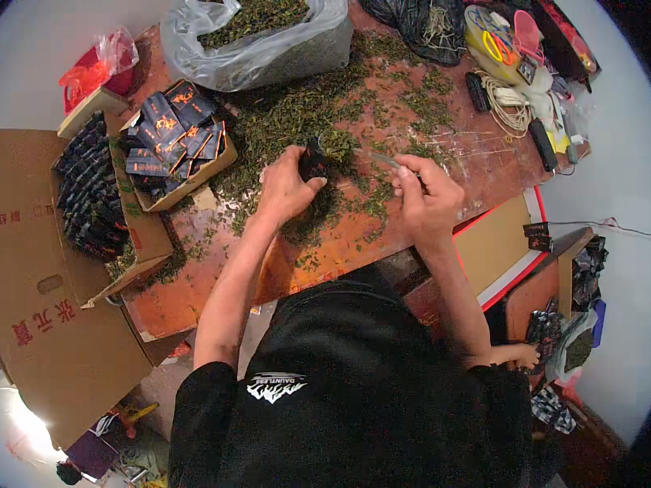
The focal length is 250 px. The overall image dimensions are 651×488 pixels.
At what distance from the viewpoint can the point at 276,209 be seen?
34.8 centimetres

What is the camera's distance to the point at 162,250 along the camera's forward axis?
1.529 ft

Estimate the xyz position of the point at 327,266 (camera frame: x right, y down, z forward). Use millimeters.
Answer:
(4, 46, 507)

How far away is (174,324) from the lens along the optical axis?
1.676 ft

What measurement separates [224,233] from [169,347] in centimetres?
36.9

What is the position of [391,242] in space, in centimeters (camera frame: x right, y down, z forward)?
(13.7, -0.4, 50.5)

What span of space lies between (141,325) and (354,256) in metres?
0.569

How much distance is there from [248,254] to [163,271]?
29.9cm

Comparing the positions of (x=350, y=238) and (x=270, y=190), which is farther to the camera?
(x=350, y=238)

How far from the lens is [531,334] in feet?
2.107

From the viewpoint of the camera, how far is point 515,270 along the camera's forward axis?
0.761m

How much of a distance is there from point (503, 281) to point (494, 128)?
55.8 cm

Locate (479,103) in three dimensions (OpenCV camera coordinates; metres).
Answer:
(0.401, -0.353, 0.468)

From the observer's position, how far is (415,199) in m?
0.267

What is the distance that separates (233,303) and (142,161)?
335mm

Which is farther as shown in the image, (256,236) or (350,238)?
(350,238)

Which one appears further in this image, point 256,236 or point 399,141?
point 399,141

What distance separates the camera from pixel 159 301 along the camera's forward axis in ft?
1.617

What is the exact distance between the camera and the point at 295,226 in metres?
0.487

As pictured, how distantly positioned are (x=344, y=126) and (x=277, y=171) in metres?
0.205

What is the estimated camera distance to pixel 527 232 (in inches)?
30.41
